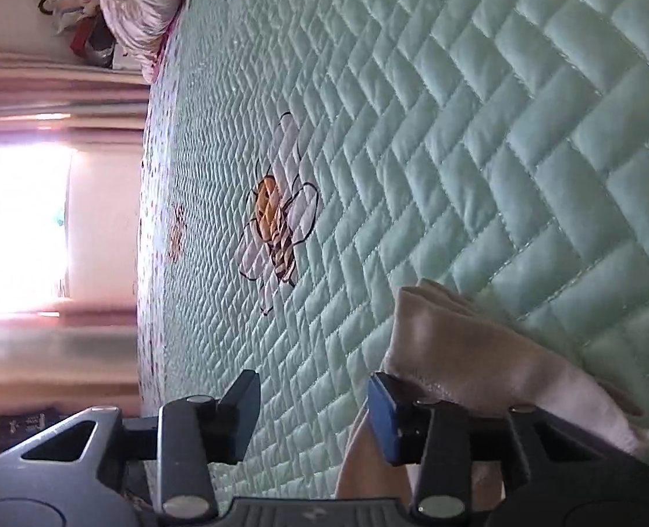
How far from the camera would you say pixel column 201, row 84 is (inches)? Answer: 18.8 inches
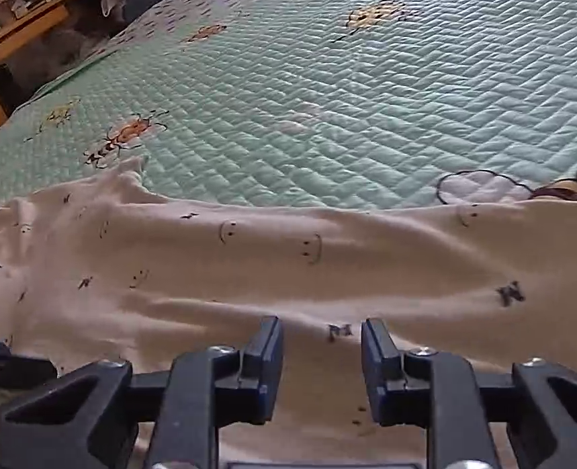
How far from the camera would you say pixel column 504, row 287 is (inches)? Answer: 7.5 inches
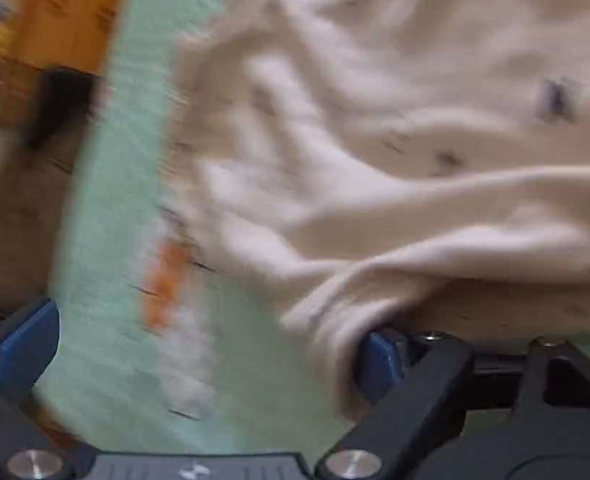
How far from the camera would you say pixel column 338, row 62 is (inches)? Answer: 9.0 inches
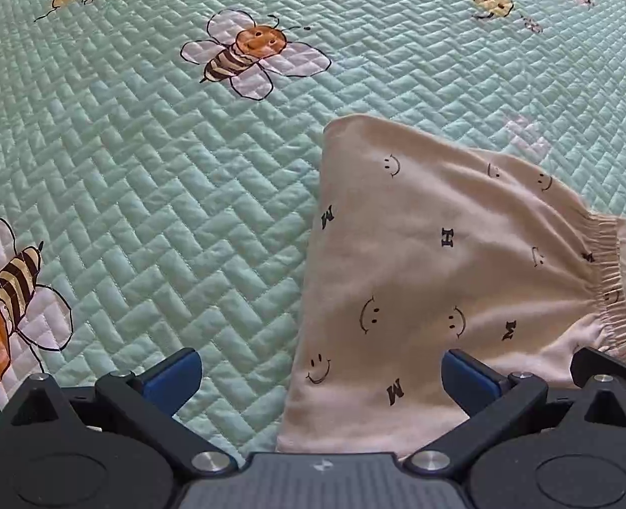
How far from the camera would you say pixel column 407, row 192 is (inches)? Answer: 8.6 inches
